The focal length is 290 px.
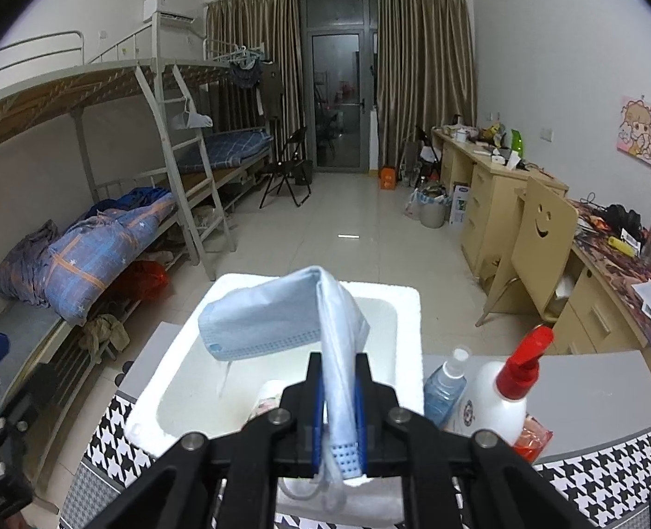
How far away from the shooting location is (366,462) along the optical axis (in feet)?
0.197

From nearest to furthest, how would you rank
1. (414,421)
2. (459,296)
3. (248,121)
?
(414,421) → (459,296) → (248,121)

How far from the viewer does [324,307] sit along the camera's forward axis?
4.31 inches

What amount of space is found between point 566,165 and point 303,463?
2006 millimetres

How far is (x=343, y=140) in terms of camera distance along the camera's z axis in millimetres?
3455

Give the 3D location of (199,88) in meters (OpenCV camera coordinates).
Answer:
(-1.657, -2.325, 2.933)

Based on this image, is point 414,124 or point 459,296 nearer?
point 459,296

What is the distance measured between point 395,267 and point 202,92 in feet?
10.929

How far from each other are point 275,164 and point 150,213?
173.3 centimetres

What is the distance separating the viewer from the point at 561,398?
0.838 feet

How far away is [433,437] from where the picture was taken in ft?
0.201

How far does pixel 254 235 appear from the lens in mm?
2296

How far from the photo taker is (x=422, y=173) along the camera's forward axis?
2708mm

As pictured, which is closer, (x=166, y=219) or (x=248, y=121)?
(x=166, y=219)

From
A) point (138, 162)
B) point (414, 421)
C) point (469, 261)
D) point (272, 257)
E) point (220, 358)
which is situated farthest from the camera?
point (138, 162)

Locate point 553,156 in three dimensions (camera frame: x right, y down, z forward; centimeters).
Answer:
(150.4, -77.0, 134.3)

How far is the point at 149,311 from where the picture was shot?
153.4 centimetres

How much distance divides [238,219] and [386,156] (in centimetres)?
189.8

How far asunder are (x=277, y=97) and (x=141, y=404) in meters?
3.490

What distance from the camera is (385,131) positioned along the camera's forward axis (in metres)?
3.092

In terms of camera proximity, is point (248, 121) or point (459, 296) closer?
point (459, 296)

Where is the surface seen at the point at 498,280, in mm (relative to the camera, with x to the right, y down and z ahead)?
(877, 68, 1253)

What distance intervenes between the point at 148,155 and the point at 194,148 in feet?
1.972
